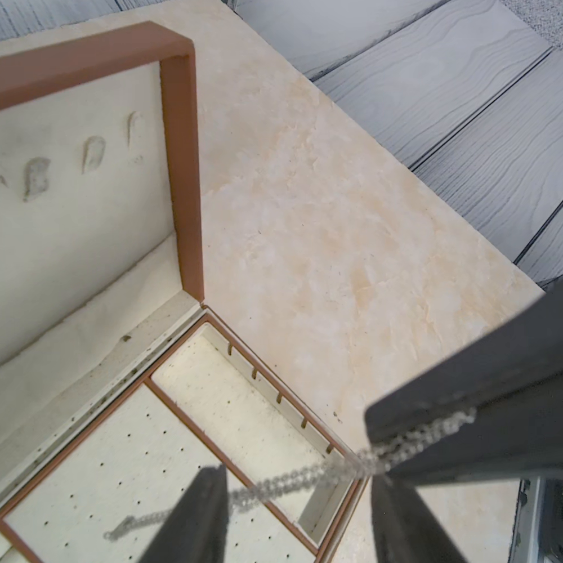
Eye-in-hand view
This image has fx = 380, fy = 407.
Prompt: how far is the raised lid located at (181, 138) in front of gripper along the direction its pointing
Response: around 0.126 meters

Prompt: If I want the fingers aimed exactly at the raised lid located at (181, 138), how do I shift them without going forward?
Response: left: 0.051 meters, then up: 0.054 meters

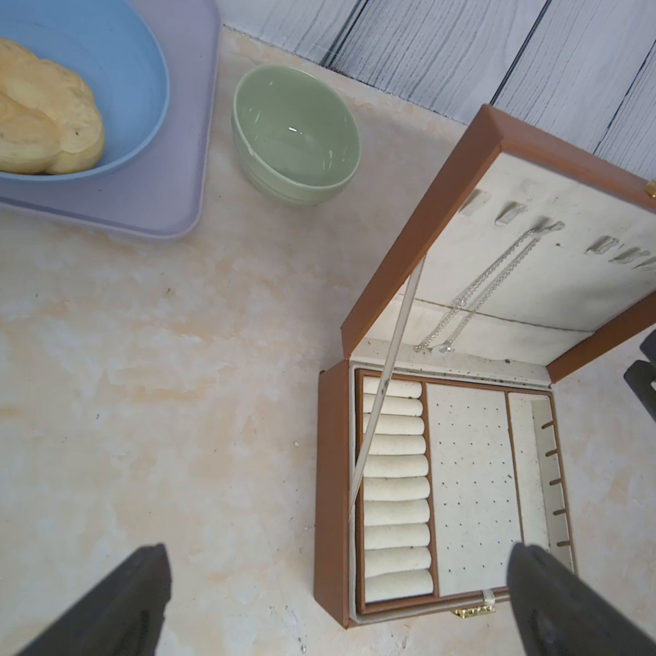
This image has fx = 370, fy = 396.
Prompt: how far is the blue dish located at (136, 69) in front of gripper along the direction its pointing
Response: around 0.315 meters

Prompt: If I want the fingers aimed exactly at the blue dish located at (136, 69), how do I shift them without going forward?
Response: left: 0.161 meters, then up: 0.143 meters

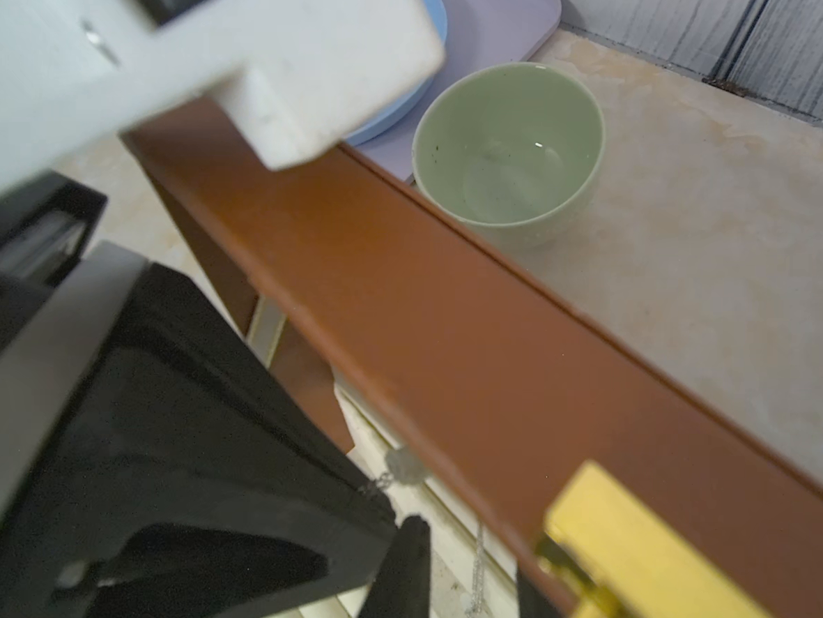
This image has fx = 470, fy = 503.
Prompt: how far is the pale green bowl located at (507, 156) in front of gripper along the direction its pointing
Response: around 0.240 meters

Prompt: If I want the fingers aimed exactly at the pale green bowl located at (507, 156), how do I shift them without going forward?
Response: right: 0.022 meters, then up: 0.003 meters

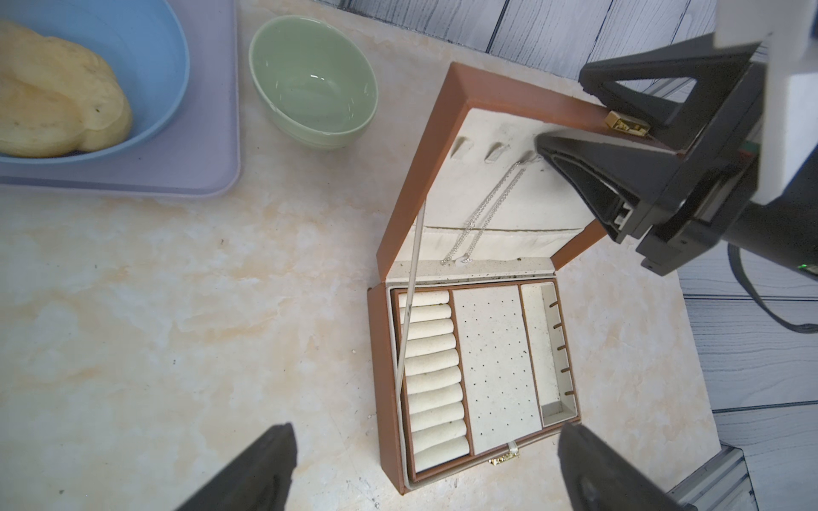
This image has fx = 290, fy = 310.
Prompt: how far is the jewelry box located at (420, 177) in front of gripper along the direction its pointing
Response: around 0.114 meters

Prompt: If I want the fingers aimed exactly at the jewelry box located at (420, 177), how do I shift them without going forward?
Response: right: 0.002 meters, then up: 0.056 meters

